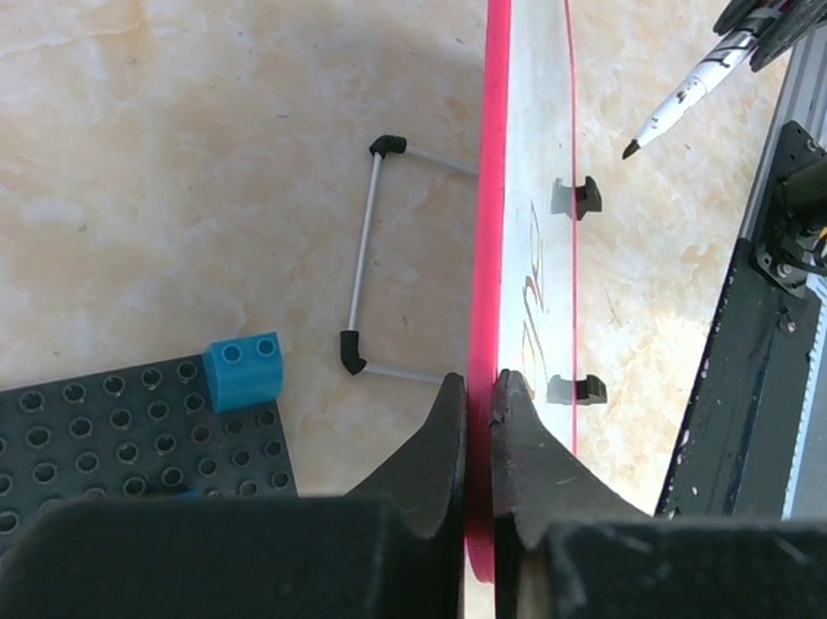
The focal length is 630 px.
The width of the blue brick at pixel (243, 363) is 35 mm.
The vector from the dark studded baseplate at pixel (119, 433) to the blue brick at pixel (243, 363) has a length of 65 mm.
